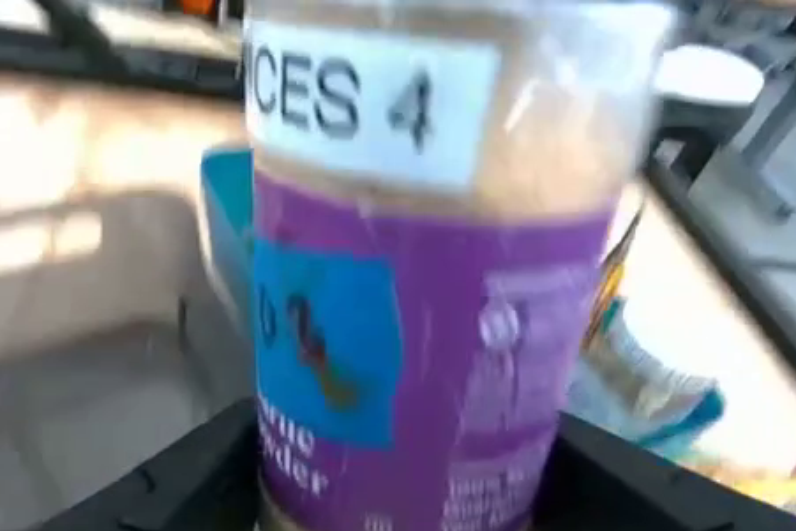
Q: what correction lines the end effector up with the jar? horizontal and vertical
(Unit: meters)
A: 0.001 m to the right; 0.055 m up.
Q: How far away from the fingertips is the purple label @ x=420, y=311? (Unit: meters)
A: 0.050 m.
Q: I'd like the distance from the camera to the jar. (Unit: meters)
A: 0.055 m.
